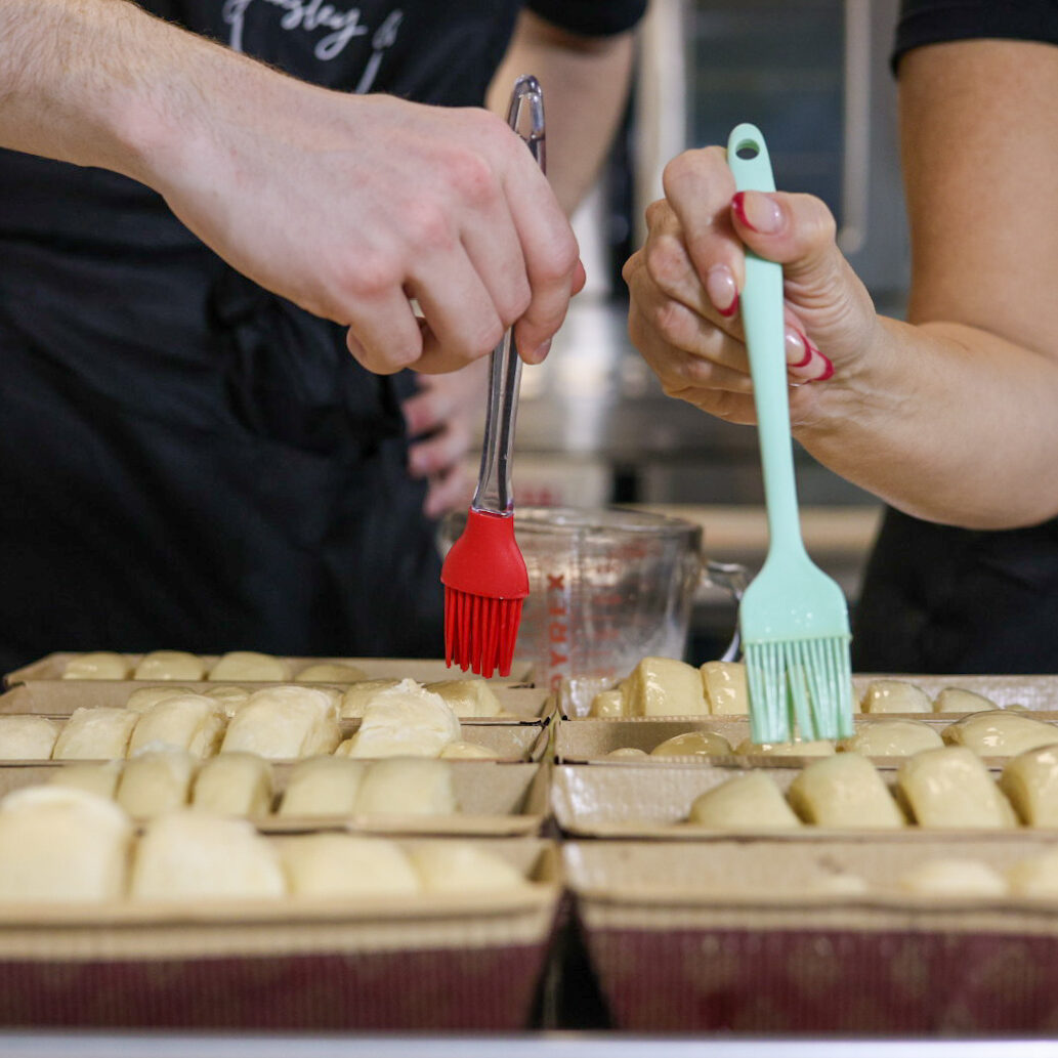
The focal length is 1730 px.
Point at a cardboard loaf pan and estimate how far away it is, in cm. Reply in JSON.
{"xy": [296, 664], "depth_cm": 73.0}
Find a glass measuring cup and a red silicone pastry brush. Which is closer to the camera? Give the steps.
Glass measuring cup: at (606, 594), depth ≈ 74.7 cm
Red silicone pastry brush: at (492, 508), depth ≈ 62.6 cm
Depths: 62.6 < 74.7
Closer: red silicone pastry brush
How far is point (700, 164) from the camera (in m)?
0.607
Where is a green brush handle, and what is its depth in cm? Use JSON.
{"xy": [766, 352], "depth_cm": 56.8}
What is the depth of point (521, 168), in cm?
57.5
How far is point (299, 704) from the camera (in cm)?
58.5
